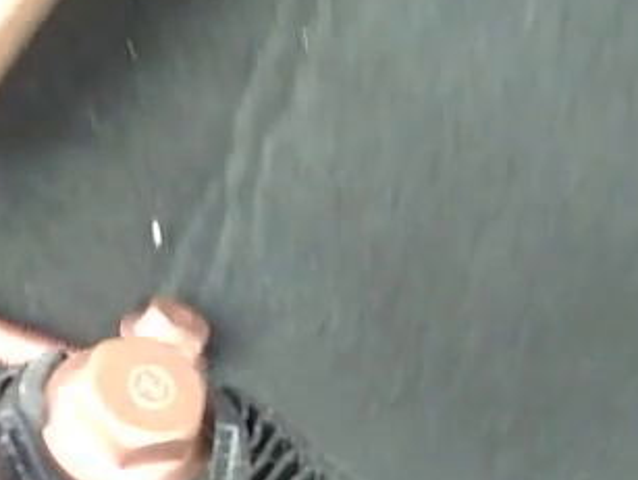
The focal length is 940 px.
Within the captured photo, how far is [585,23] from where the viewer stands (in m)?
0.190

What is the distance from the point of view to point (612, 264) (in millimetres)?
199

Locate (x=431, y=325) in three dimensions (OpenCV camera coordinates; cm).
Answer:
(2.4, 1.8, 20.2)

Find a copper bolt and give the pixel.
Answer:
[134, 389]

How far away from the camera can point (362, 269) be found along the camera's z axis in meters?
0.200

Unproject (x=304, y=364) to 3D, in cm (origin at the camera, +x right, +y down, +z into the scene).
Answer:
(-0.3, 2.7, 20.5)

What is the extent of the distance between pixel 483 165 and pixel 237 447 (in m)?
0.102

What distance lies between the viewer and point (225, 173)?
19.7 cm

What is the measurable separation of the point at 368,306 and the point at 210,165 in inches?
1.78

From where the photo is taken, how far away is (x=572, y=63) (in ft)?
0.627

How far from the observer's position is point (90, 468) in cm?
11.0

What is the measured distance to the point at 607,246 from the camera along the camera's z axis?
19.8 centimetres

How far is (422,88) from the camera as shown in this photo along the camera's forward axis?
19.3 cm

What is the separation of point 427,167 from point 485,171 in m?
0.012
